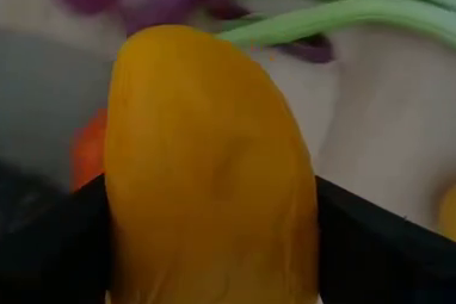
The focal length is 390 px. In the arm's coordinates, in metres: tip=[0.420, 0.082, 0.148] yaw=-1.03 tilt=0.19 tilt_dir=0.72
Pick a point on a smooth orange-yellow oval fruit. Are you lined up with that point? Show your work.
Smooth orange-yellow oval fruit: at (209, 182)
Going straight down, the gripper lands at: (212, 193)
Error right in the picture ~ -0.002 m
Error up in the picture ~ 0.012 m
Picture right, in the arm's axes = (cos(yaw), sin(yaw)) = (cos(-1.03), sin(-1.03)) = (0.515, -0.857)
Picture up, in the arm's axes = (-sin(yaw), cos(yaw)) = (0.857, 0.515)
Move = error right * picture right + error up * picture up = -0.002 * (0.515, -0.857) + 0.012 * (0.857, 0.515) = (0.009, 0.008) m
Goal = tip + move = (0.420, 0.082) + (0.009, 0.008) = (0.429, 0.090) m
Distance to move = sqrt(0.009**2 + 0.008**2) = 0.012 m
Lined up (within 0.02 m)? 0.012 < 0.02, so yes
